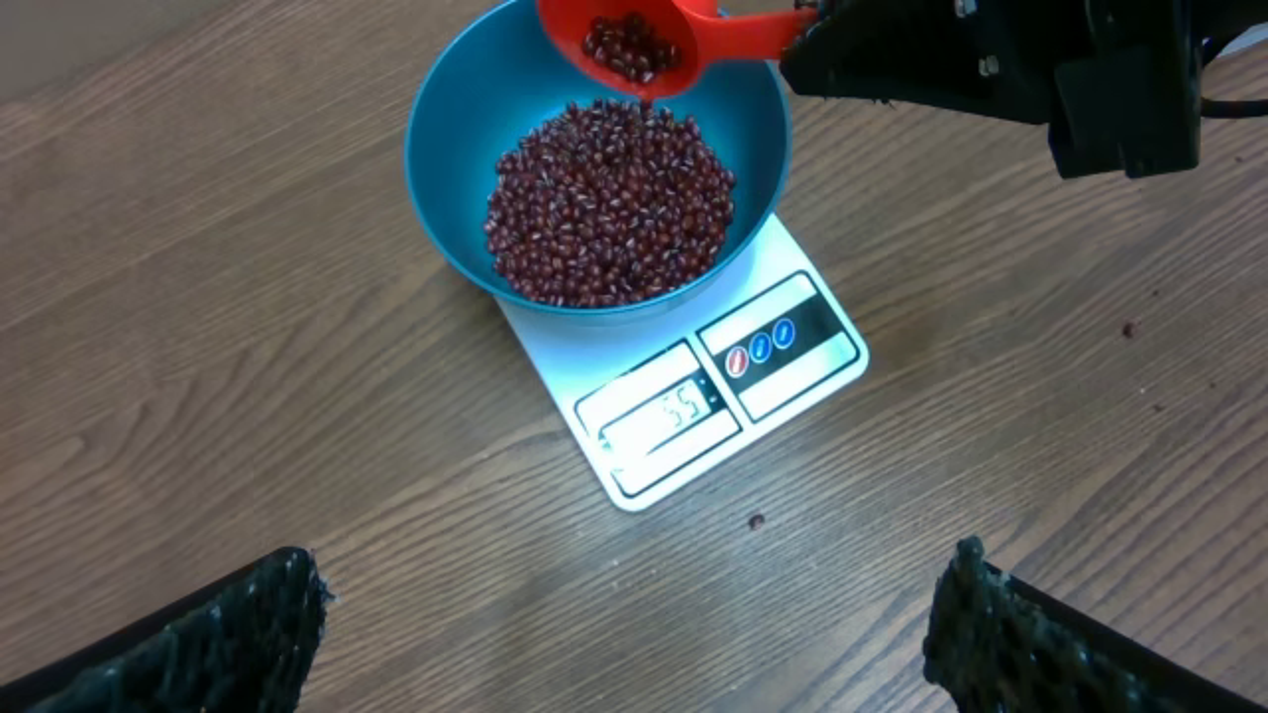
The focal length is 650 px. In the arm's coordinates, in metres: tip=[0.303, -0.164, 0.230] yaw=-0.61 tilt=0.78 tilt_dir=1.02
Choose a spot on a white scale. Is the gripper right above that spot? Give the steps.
White scale: pixel (694, 407)
Where the gripper would land: (657, 576)
Gap right in the image: about 0.019 m
Gap up in the image: about 0.081 m
Image right, in the arm's axes = (cos(yaw), sin(yaw)) = (cos(-0.61), sin(-0.61)) = (0.820, -0.573)
Image up, in the arm's axes = (-sin(yaw), cos(yaw)) = (0.573, 0.820)
Move = gap right * image right + gap up * image up = 0.019 * (0.820, -0.573) + 0.081 * (0.573, 0.820) = (0.062, 0.056) m
New position = tip + move = (0.303, -0.164) + (0.062, 0.056) = (0.365, -0.108) m
Length of the move = sqrt(0.062^2 + 0.056^2) = 0.084 m
Lined up (within 0.02 m)? 0.084 >= 0.02, so no
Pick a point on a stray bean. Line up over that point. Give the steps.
Stray bean: pixel (1128, 329)
Where the gripper would land: (657, 576)
Gap right in the image: about 0.252 m
Gap up in the image: about 0.128 m
Image right, in the arm's axes = (cos(yaw), sin(yaw)) = (cos(-0.61), sin(-0.61)) = (0.820, -0.573)
Image up, in the arm's axes = (-sin(yaw), cos(yaw)) = (0.573, 0.820)
Move = gap right * image right + gap up * image up = 0.252 * (0.820, -0.573) + 0.128 * (0.573, 0.820) = (0.280, -0.039) m
New position = tip + move = (0.303, -0.164) + (0.280, -0.039) = (0.583, -0.203) m
Length of the move = sqrt(0.280^2 + (-0.039)^2) = 0.283 m
Already lined up (within 0.02 m)? 0.283 >= 0.02, so no
